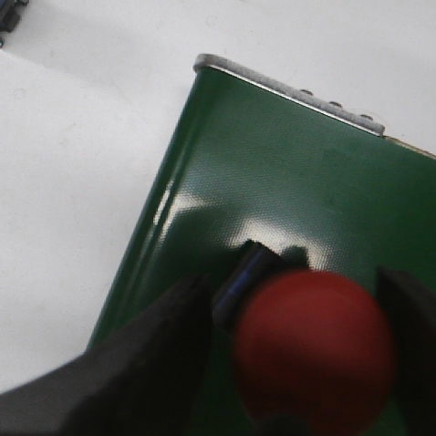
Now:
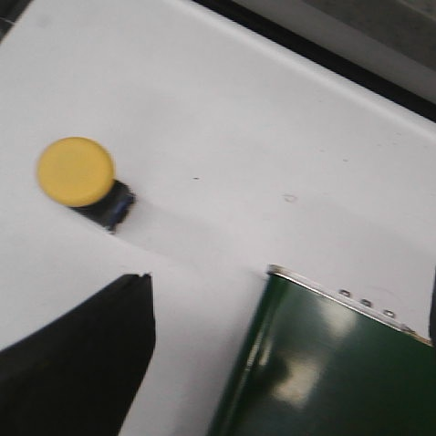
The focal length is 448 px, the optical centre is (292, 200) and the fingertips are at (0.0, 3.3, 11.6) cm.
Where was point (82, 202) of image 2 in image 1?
out of view
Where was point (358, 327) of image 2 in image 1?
[321, 130]
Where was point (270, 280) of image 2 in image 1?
[199, 76]
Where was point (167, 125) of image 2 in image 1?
out of view
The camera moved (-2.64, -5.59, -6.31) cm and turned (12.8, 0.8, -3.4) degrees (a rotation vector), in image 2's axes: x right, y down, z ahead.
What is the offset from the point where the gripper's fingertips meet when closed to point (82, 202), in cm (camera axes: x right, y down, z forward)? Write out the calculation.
In image 1: out of view, so can't triangulate
Estimated depth ≈ 23.8 cm
Right of the camera ≈ -11.0 cm
Down from the camera ≈ 0.1 cm
Offset = (right, down, depth) - fingertips = (-11.0, 0.1, 23.8) - (0.0, 3.3, 11.6) = (-11.0, -3.2, 12.2) cm
Is that point where the fingertips would close? no
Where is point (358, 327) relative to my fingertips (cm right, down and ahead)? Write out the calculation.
In image 1: (321, 130)
Lens distortion: small
With the camera's turn undone = (321, 130) rotated by (-12.8, -0.8, 3.4) degrees = (316, 232)
Disparity in y = 232 - 327 = -95 px
Pixels from centre = 232 - 200 = 32 px
Depth = (focal length × move down - pixels from centre × move ahead) / disparity = (448 × (-5.59) - 32 × (-6.31)) / (-95) = (-2504.32 - (-201.92)) / (-95) = -2302.4 / (-95) = 24.2 cm
Right of the camera = (x - centre x) × depth / focal length = (358 - 292) × 24.2 / 448 = 3.6 cm
Down from the camera = (y - centre y) × depth / focal length = (327 - 200) × 24.2 / 448 = 6.9 cm
Offset = (right, down, depth) - fingertips = (3.6, 6.9, 24.2) - (0.0, 3.3, 11.6) = (3.6, 3.6, 12.6) cm
Is that point where the fingertips would close? no
